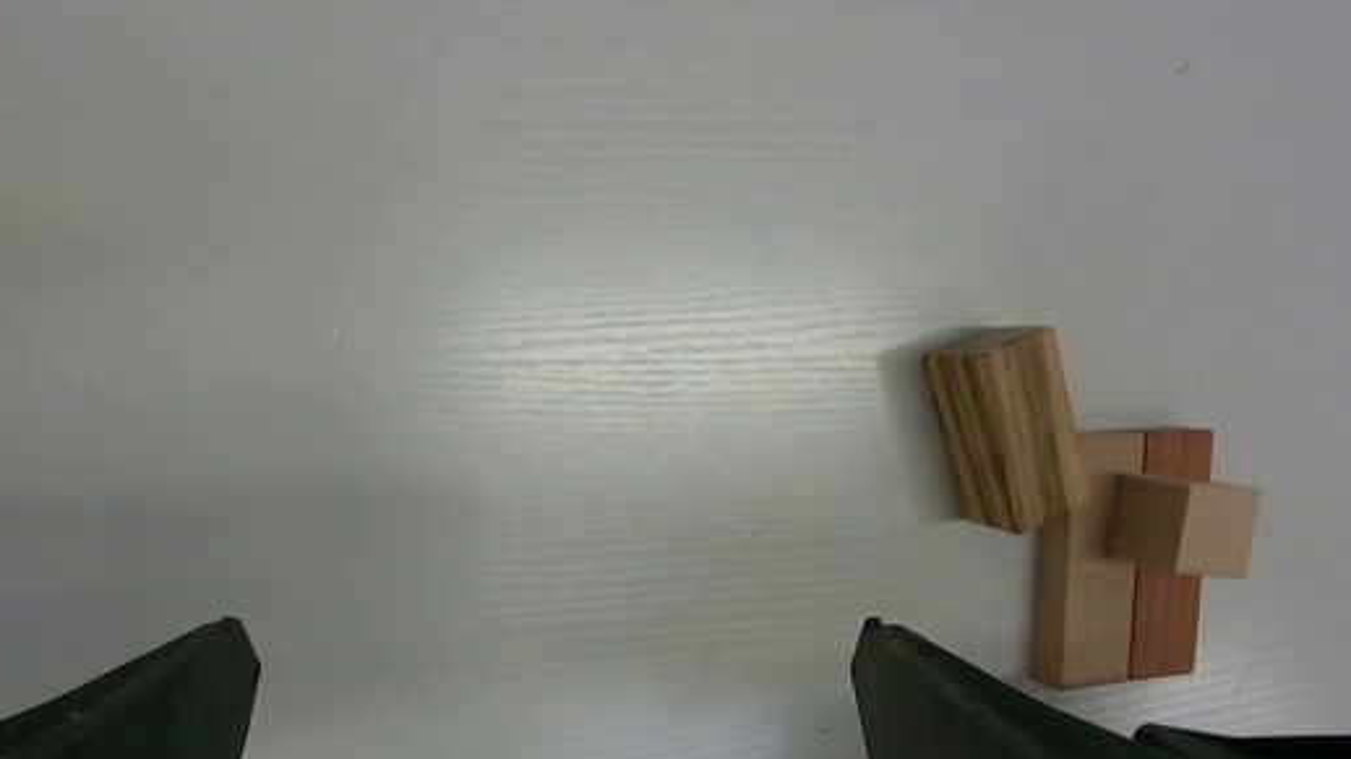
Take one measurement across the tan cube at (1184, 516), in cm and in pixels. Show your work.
Physical span ~ 2.9 cm
Edges: (1178, 571), (1189, 481)
Span in the image = sqrt((1189 - 1178)**2 + (571 - 481)**2) = 91 px
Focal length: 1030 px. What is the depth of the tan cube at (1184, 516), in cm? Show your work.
Distance = focal length * physical span / span in the image = 1030 * 2.9 / 91 = 32.8 cm
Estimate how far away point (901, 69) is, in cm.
31.7
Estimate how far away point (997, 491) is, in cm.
32.4
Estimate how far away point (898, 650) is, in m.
0.131
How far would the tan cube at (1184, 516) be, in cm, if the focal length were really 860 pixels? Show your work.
Distance = focal length * physical span / span in the image = 860 * 2.9 / 91 = 27.4 cm
